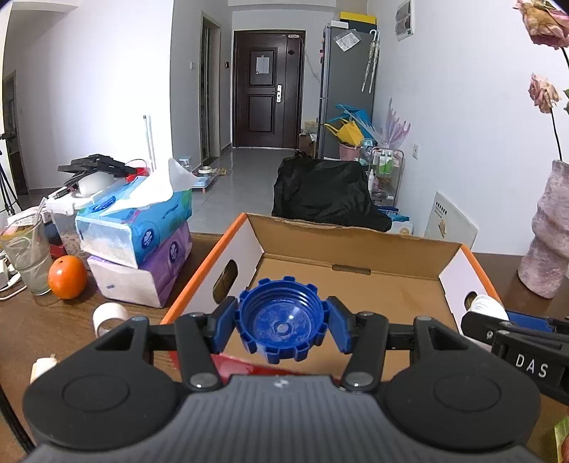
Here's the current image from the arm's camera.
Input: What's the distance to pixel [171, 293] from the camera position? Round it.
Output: 32 centimeters
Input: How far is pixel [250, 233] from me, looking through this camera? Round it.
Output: 37 centimeters
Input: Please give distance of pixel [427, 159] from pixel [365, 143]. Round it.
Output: 71 centimeters
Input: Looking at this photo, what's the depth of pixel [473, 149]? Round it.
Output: 90 centimeters
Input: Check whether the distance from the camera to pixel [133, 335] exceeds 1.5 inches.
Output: Yes
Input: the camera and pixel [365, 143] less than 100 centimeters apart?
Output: No
